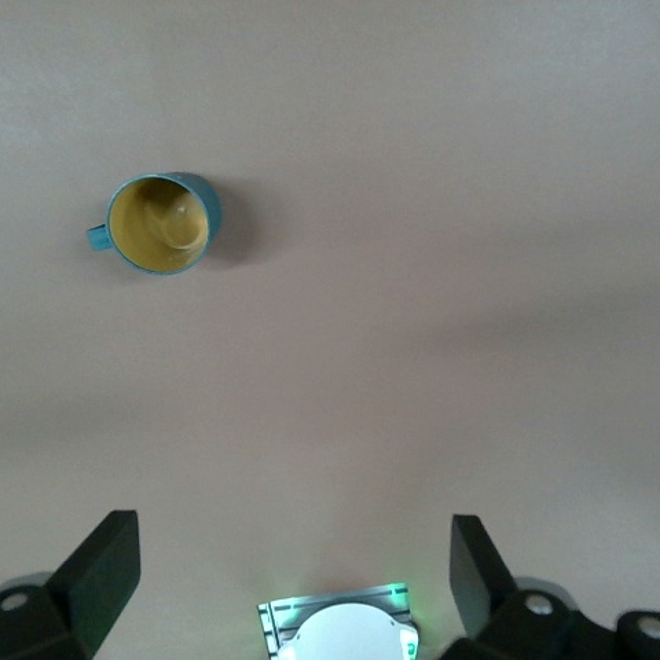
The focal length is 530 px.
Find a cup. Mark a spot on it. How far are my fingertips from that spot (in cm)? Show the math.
Where the fingertips would meet: pixel (299, 525), depth ≈ 16.4 cm
Cup: pixel (161, 226), depth ≈ 51.8 cm
Forward = object depth - fingertip depth = 51.8 - 16.4 = 35.4 cm
Right of the fingertips ≈ -15.8 cm
Down from the fingertips ≈ -16.3 cm
Straight-line distance = sqrt(forward^2 + right^2 + down^2) = sqrt(35.4^2 + (-15.8)^2 + (-16.3)^2) = 42.1 cm
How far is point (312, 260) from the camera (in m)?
0.539
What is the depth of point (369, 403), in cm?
59.9
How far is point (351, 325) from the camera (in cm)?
56.5
